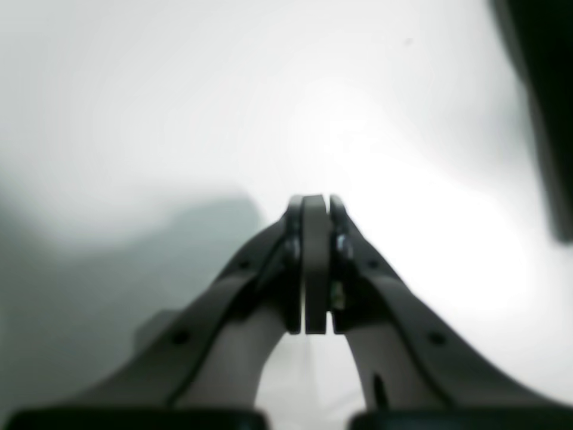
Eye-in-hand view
Depth to point (423, 319), please.
Options: 10 centimeters | 7 centimeters | 4 centimeters | 3 centimeters
7 centimeters
Judging from the image, how far is point (46, 351) from point (71, 28)?
Options: 65 centimeters | 15 centimeters | 39 centimeters | 24 centimeters
15 centimeters
What's the camera's distance to point (371, 322)?
Options: 8 centimeters | 5 centimeters | 3 centimeters
8 centimeters
Using depth, how far is point (278, 245) from point (371, 322)?
Options: 7 centimeters | 3 centimeters
3 centimeters
Does point (46, 351) lie farther from the camera than point (277, 276)?
Options: Yes | No
Yes
How far off is point (71, 28) from whoever took this picture?
Options: 28 centimeters | 16 centimeters | 5 centimeters | 8 centimeters
16 centimeters
